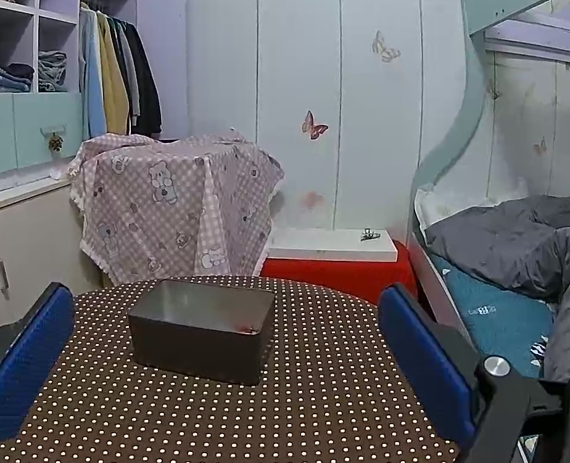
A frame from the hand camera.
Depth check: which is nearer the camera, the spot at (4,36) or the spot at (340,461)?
Going with the spot at (340,461).
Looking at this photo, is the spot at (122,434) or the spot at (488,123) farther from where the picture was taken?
The spot at (488,123) is deeper.
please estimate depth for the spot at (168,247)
Around 116.2 centimetres.
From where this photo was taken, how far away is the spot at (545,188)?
Its depth is about 166.9 centimetres.
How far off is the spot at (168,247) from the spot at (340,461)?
Estimated: 98.7 centimetres.
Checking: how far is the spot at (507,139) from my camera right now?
The spot at (507,139) sits about 163.7 centimetres away.
